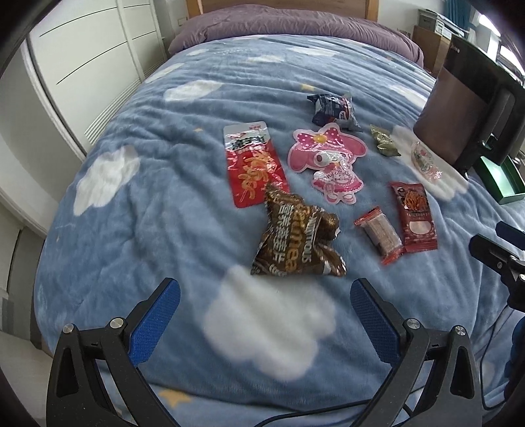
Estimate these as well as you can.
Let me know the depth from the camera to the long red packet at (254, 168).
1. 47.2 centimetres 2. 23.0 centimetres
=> 2.
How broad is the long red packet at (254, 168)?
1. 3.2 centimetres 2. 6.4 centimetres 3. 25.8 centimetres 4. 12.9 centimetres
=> 2.
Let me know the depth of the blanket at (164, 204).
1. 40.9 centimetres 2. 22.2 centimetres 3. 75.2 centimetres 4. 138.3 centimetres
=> 2.
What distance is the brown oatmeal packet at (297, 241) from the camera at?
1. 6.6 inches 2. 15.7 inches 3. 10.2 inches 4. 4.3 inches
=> 1.
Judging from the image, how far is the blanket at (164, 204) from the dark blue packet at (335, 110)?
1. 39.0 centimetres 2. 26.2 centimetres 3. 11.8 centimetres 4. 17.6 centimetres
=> 2.
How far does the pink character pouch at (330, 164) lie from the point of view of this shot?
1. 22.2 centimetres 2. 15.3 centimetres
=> 1.
